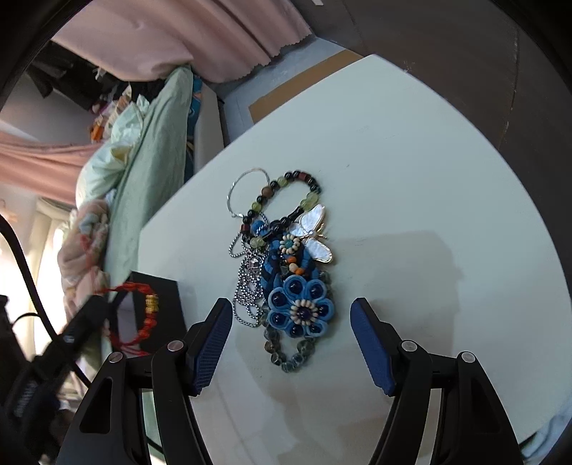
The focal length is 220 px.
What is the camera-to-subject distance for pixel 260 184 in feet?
0.63

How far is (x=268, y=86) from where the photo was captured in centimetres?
104.7

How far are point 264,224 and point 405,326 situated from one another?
12.5 centimetres

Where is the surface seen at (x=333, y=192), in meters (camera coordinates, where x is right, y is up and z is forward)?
(0.031, 0.038, 0.151)

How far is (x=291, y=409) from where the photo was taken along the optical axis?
4.87 inches

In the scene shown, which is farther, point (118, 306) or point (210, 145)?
point (210, 145)

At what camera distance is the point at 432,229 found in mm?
109

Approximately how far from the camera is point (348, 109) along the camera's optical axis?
0.16 meters

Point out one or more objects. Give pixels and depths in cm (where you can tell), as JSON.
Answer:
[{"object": "silver ring", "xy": [247, 190]}, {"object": "bead bracelet", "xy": [286, 190]}, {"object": "butterfly brooch", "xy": [315, 233], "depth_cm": 14.6}, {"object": "silver chain", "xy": [247, 286]}]

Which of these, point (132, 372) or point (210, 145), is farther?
point (210, 145)

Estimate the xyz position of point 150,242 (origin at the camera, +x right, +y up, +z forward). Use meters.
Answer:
(-0.211, 0.005, 0.288)

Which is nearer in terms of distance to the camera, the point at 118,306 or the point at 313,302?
the point at 313,302

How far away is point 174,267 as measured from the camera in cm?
23.4

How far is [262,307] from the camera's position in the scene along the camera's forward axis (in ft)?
0.52

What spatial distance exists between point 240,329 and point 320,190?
4.91 inches

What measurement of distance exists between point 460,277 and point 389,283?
43 mm

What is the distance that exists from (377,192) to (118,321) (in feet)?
1.03

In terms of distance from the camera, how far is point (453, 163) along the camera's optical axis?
0.347 ft
